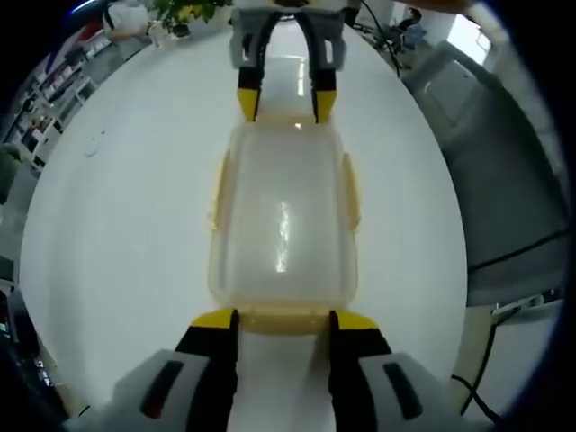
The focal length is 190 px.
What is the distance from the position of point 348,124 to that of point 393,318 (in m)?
0.21

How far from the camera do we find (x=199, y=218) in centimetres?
15.4

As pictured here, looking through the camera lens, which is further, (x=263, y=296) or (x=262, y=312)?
(x=263, y=296)

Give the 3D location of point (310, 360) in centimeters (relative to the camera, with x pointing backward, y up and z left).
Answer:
(-11.7, -10.6, -1.9)

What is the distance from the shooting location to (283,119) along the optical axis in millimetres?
191

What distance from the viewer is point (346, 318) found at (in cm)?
9.3

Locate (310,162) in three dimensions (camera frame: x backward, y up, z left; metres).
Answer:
(-0.171, 0.057, -0.024)

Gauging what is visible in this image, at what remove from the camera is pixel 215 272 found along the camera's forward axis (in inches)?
5.45

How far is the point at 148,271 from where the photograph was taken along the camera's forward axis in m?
0.14

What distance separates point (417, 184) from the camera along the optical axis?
0.17 metres

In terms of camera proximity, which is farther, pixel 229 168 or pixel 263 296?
pixel 229 168

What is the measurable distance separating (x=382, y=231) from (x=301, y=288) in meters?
0.09

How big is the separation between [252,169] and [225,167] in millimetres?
26

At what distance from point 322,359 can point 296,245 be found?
0.313ft

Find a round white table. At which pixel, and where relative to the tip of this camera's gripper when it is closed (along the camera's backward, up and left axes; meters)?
[126, 208], offset (-0.033, 0.067, 0.175)

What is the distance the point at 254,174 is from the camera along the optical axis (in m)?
0.17

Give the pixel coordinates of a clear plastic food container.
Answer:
(282, 220)

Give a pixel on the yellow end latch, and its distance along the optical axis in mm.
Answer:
(281, 318), 111 mm

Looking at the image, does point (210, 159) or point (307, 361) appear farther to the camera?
point (210, 159)

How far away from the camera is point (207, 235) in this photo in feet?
0.49
